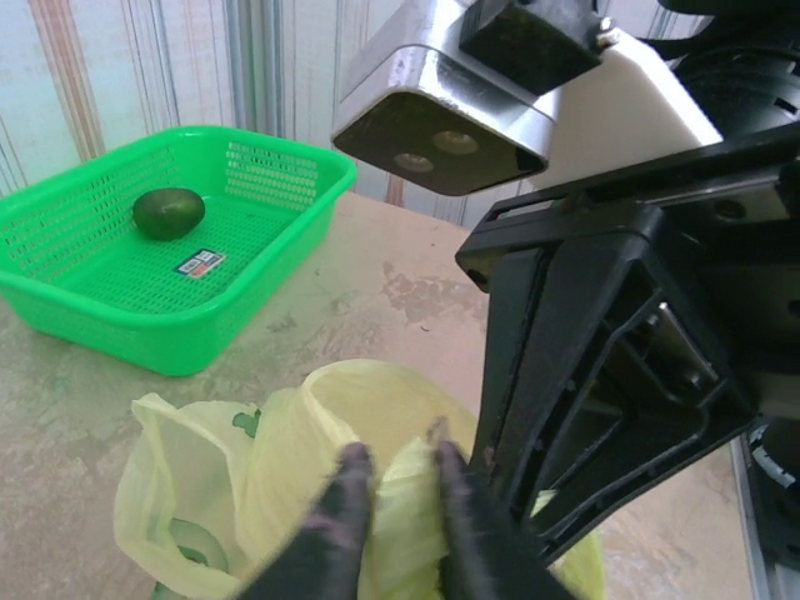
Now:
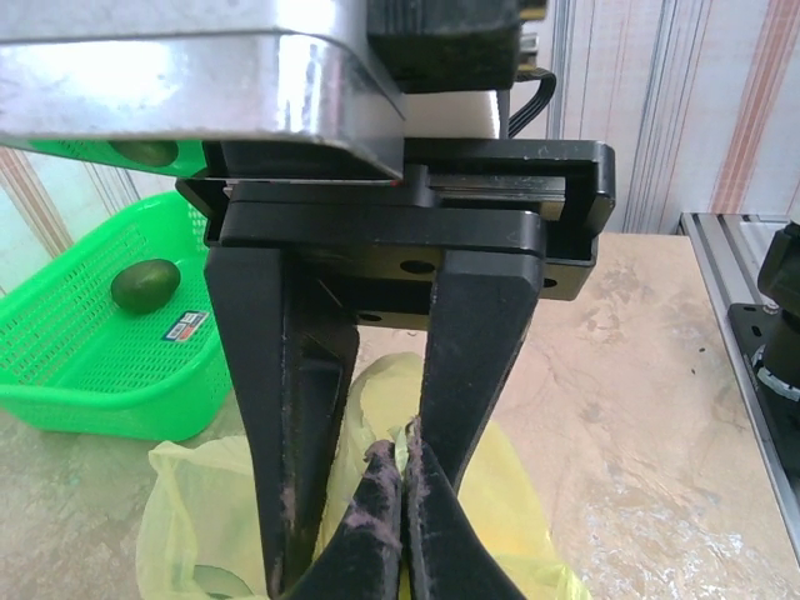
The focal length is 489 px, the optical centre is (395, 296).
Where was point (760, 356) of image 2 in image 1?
[759, 436]
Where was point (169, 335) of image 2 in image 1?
[181, 268]
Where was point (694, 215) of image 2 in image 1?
hidden
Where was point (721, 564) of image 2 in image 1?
out of view
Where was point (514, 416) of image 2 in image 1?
hidden
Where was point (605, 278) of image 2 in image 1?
hidden
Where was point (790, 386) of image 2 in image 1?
[783, 472]
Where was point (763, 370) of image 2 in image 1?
[759, 450]
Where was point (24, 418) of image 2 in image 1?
[22, 313]
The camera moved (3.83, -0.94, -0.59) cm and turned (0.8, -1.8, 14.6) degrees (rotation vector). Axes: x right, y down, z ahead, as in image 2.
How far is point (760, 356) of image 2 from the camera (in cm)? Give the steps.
Same point in image 1: (759, 436)
Lens distortion: small
Corrected for the turn = (759, 436) rotated by (-0.8, 1.8, -14.6) degrees = (810, 346)
Parallax in x = 810 - 760 = 50 px
Pixels from centre = 810 - 395 = 415 px
Depth = (focal length * move right - pixels from centre * move ahead) / parallax = (489 * 3.83 - 415 * (-0.59)) / 50 = (1872.87 - (-244.85)) / 50 = 2117.72 / 50 = 42.4 cm
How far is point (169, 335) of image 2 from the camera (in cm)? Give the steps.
Same point in image 1: (181, 268)
Lens distortion: small
Corrected for the turn = (181, 268) rotated by (-0.8, 1.8, -14.6) degrees = (200, 327)
Parallax in x = 200 - 169 = 31 px
Pixels from centre = 200 - 395 = -195 px
Depth = (focal length * move right - pixels from centre * move ahead) / parallax = (489 * 3.83 - (-195) * (-0.59)) / 31 = (1872.87 - 115.05) / 31 = 1757.82 / 31 = 56.7 cm
